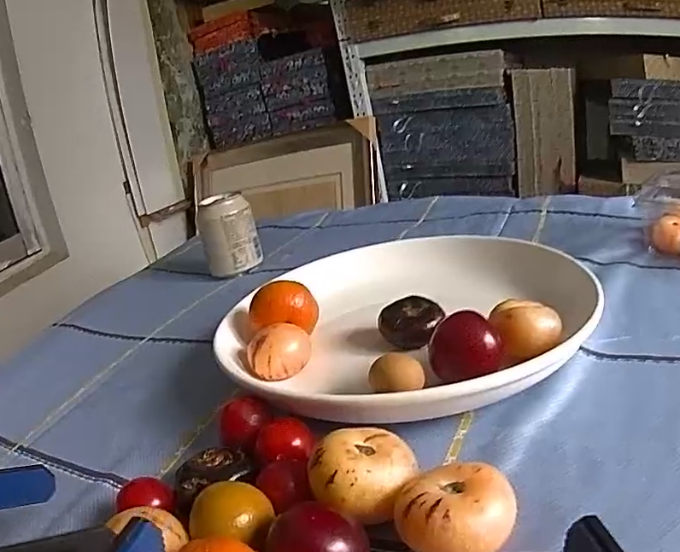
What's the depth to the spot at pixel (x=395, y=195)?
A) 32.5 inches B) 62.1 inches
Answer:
B
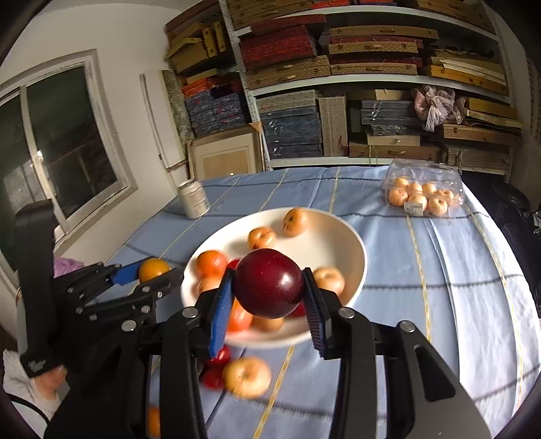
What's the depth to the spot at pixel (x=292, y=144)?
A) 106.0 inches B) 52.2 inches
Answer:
B
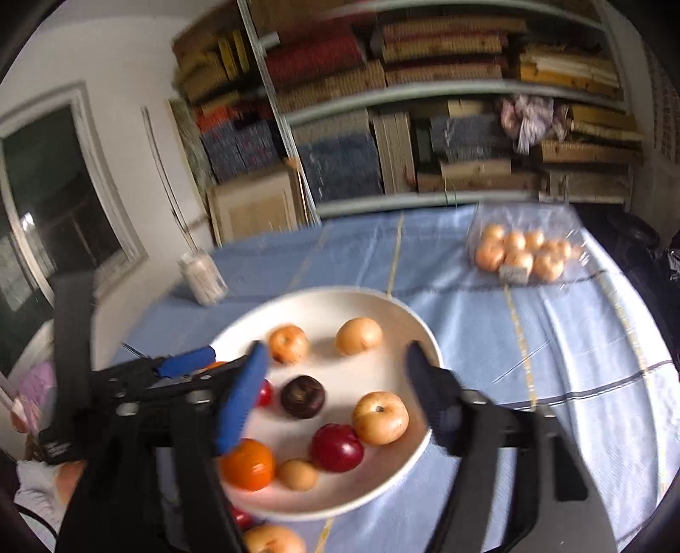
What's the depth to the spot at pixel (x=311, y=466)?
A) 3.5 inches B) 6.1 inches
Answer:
B
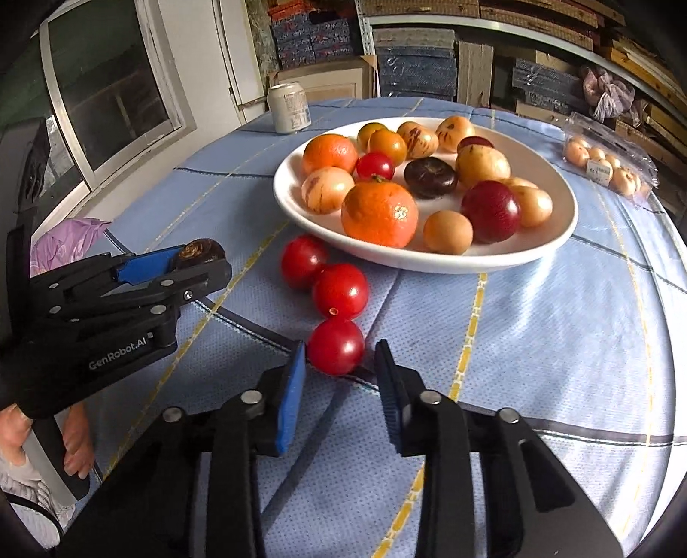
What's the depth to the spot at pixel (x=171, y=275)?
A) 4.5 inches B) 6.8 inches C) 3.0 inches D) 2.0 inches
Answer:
A
